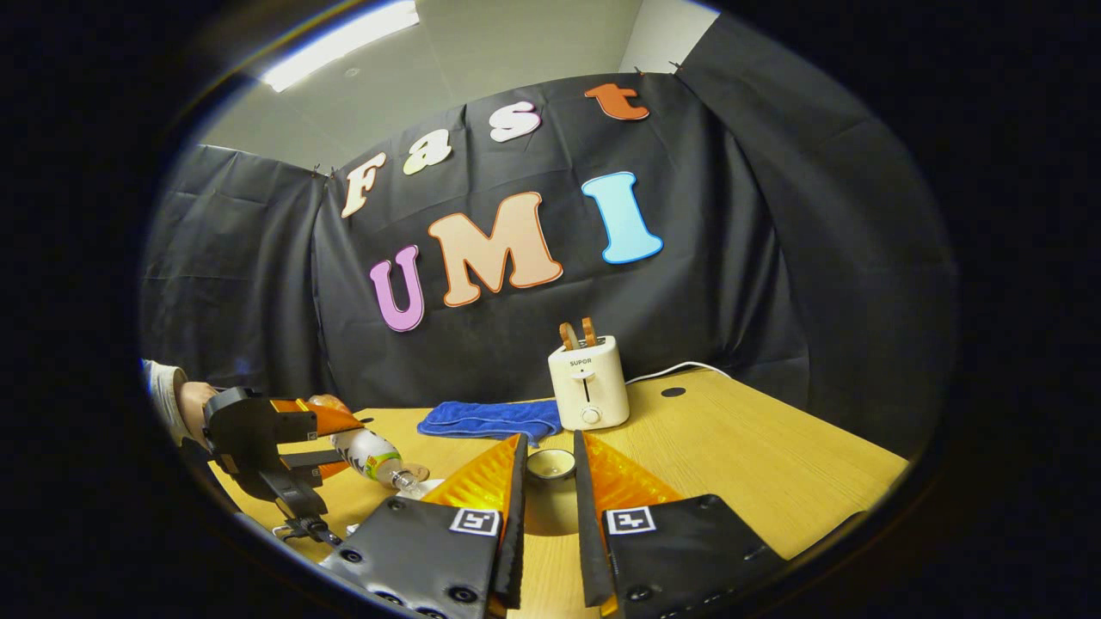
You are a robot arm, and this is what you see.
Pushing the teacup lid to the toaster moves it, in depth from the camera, farther
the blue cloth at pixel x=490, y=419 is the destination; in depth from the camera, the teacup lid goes farther
